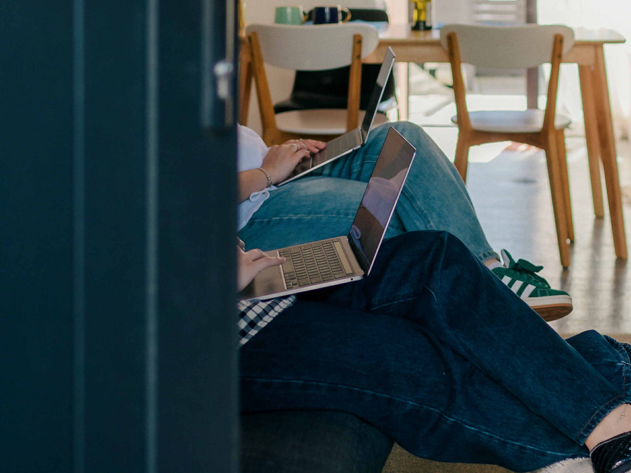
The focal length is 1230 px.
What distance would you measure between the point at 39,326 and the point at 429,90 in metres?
8.23

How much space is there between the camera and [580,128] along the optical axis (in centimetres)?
740

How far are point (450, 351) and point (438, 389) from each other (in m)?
0.07

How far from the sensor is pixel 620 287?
3.80 meters

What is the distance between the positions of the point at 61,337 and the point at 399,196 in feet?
4.42

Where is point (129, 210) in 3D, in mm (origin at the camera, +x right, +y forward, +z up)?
(-129, 873, 18)

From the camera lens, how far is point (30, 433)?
0.90 metres

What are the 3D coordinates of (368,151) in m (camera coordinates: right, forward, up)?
(0.12, 2.89, 0.20)

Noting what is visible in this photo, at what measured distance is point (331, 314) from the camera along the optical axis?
5.93 feet

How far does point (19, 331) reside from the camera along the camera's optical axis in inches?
35.4

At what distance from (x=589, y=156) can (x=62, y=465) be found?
382cm

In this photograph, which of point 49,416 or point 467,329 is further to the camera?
point 467,329

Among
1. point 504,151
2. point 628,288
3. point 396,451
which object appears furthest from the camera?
point 504,151

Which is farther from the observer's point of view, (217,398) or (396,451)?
(396,451)

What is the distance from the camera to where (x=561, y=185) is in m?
4.27

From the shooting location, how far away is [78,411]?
895mm

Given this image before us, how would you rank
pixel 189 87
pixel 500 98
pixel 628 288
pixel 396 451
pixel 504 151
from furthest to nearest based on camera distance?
pixel 500 98 > pixel 504 151 > pixel 628 288 > pixel 396 451 > pixel 189 87

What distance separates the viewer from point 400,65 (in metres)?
6.16

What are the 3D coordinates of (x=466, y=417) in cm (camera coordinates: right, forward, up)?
(21, 169, -25)

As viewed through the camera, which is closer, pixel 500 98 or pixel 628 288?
pixel 628 288

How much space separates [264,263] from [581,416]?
0.53m

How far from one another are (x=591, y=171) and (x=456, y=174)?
1.97m

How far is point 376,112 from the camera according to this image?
285 centimetres
